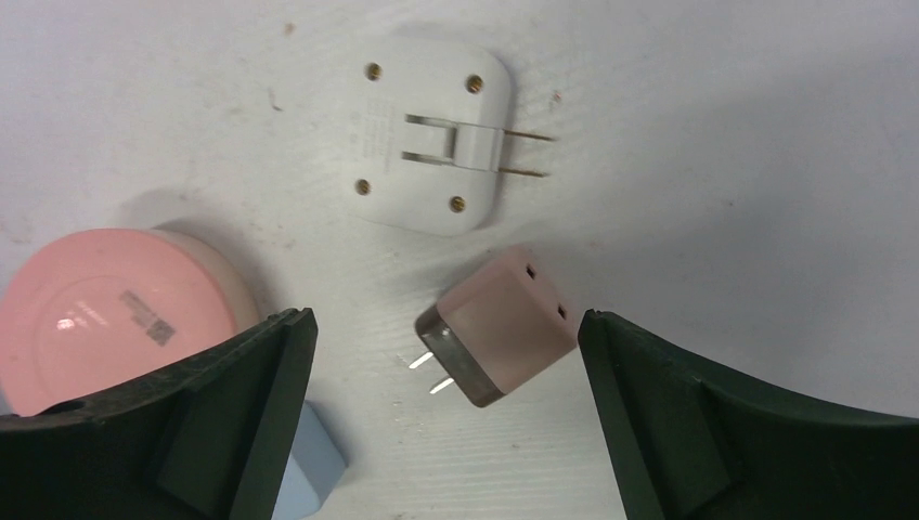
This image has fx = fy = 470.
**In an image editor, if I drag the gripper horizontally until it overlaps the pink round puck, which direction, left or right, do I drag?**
Left.

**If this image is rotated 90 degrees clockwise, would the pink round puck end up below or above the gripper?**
Above.

